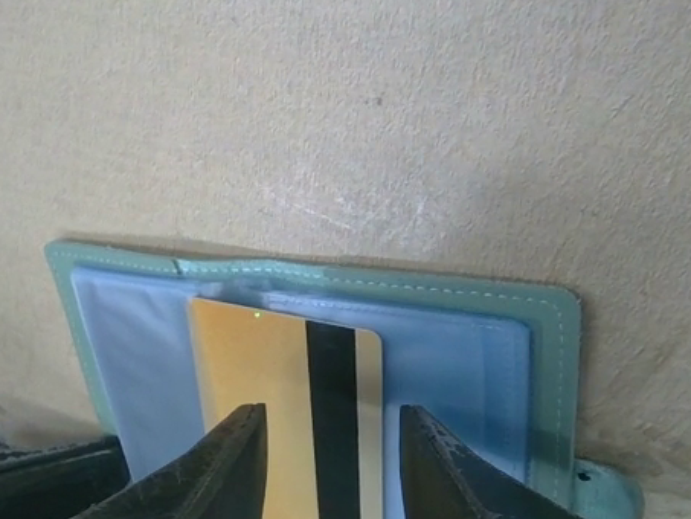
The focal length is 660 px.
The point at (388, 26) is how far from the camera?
Close to 13.5 centimeters.
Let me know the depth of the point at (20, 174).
Looks like 20.6 centimeters.
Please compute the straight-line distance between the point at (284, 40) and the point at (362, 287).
roughly 5.7 centimeters
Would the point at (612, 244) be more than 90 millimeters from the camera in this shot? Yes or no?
Yes
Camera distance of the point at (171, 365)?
18.6 centimeters or so.
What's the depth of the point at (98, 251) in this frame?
19.1 centimeters.
